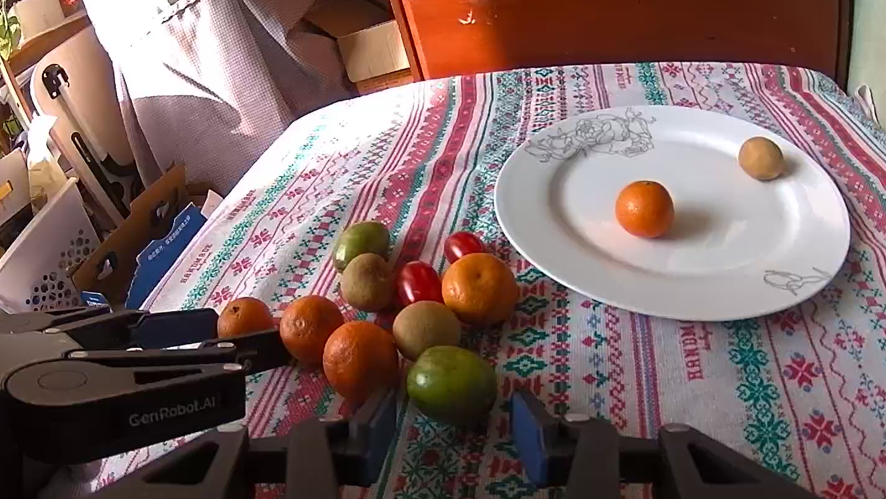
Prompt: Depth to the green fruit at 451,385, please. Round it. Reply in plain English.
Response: The green fruit at 451,385 sits 16 centimeters from the camera.

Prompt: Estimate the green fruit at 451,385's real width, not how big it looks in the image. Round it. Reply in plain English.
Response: To grasp the green fruit at 451,385, the gripper must open about 3 centimeters.

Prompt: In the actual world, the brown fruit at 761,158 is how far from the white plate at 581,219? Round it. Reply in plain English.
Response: The white plate lies at a distance from the brown fruit at 761,158 of about 12 centimeters.

